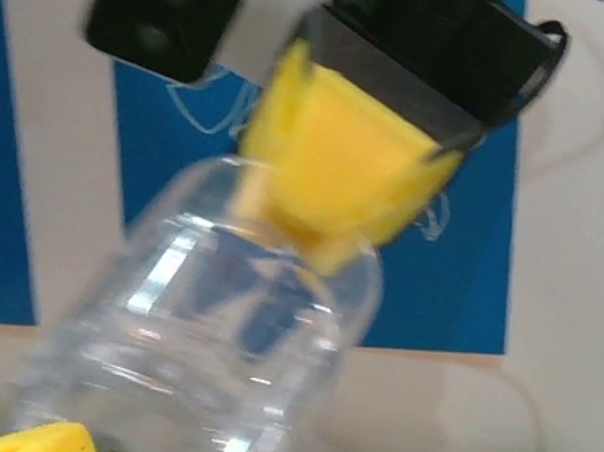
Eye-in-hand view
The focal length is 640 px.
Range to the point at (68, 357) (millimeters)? About 111 millimeters.
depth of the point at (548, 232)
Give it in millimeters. Close to 611 millimeters.
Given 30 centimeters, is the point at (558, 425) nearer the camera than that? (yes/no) no
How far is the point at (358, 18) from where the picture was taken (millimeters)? That's 192 millimeters.
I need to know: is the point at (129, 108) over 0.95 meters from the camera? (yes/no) no
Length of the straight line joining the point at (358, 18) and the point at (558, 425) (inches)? Roughly 23.5 inches in a straight line.
